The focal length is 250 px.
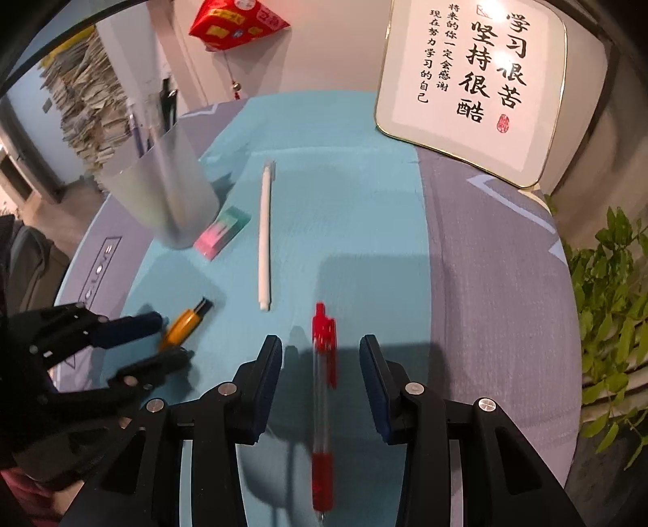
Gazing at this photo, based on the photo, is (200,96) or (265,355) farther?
(200,96)

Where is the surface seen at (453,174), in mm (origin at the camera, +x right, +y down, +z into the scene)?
(128, -100, 204)

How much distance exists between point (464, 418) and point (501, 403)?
8.9cm

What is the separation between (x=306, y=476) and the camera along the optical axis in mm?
110

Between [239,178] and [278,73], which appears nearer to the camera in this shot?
[239,178]

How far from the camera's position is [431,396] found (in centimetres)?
7.2

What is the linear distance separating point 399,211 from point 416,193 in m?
0.028

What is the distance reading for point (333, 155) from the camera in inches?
9.05

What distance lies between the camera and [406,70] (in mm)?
181

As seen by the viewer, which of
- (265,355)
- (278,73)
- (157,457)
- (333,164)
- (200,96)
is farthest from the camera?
(200,96)

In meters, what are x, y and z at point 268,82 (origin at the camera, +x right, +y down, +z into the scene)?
(-0.135, -0.492, 0.481)

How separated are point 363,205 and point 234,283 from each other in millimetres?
118

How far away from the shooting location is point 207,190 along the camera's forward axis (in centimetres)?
19.1

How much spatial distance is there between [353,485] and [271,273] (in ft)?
0.492

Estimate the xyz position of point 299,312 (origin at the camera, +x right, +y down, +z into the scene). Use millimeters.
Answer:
(-15, 23, 160)

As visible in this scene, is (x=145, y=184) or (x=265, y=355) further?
(x=145, y=184)

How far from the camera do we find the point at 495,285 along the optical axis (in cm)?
15.1

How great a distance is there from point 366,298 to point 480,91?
0.768 feet

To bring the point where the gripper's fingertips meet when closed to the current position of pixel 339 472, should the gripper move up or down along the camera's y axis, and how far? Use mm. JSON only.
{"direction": "down", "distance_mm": 74}

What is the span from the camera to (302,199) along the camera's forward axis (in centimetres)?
20.5

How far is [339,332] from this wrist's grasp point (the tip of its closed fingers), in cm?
2.4

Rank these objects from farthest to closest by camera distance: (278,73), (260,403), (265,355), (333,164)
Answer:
(278,73)
(333,164)
(265,355)
(260,403)

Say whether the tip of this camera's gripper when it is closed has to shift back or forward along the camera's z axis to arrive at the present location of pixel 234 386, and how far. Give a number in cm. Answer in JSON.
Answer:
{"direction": "back", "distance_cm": 5.2}

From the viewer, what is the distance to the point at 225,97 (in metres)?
0.532

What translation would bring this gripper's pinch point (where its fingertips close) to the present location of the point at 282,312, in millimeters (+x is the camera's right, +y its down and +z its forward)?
(-27, -13, 32)

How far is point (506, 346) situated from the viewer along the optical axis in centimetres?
13.1

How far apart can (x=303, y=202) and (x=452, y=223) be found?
125mm
